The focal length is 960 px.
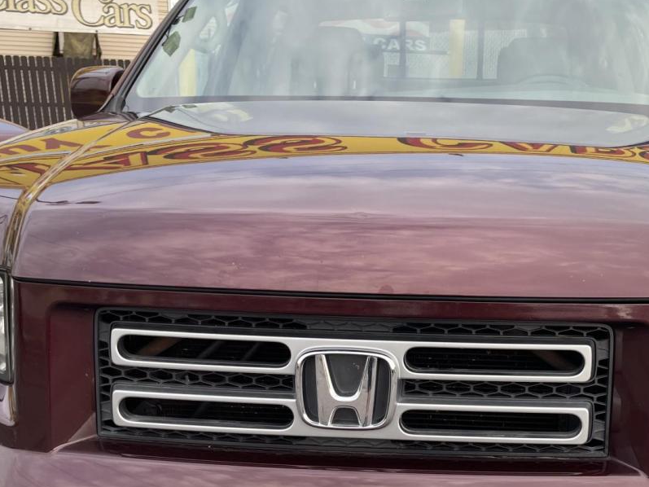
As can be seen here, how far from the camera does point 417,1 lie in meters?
3.10

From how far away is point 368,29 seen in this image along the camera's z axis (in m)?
2.99

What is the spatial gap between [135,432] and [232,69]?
1505 mm

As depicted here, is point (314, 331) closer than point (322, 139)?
Yes

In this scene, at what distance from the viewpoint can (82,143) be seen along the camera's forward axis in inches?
89.8

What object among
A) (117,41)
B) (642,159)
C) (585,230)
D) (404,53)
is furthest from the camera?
(117,41)

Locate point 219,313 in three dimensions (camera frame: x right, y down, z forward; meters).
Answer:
(-0.18, 0.12, 1.66)

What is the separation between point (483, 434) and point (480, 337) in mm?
184

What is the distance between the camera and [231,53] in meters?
3.06

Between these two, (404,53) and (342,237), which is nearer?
(342,237)

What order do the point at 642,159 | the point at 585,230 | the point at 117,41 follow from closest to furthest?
the point at 585,230 → the point at 642,159 → the point at 117,41

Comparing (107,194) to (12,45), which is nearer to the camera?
(107,194)

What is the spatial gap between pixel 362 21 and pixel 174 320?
1.59 metres

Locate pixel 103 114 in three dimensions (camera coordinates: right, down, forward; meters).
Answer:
(-0.65, -0.38, 2.92)

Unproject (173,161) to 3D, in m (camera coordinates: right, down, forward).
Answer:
(-0.30, -0.16, 1.96)

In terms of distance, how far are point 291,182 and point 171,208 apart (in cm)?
22

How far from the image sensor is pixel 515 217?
64.2 inches

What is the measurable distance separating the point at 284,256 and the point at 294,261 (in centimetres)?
2

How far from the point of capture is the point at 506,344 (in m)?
1.59

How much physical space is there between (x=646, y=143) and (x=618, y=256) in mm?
642

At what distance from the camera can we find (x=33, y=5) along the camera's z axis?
9865mm

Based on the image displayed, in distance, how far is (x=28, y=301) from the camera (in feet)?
5.75

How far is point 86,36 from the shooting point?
71.3 feet
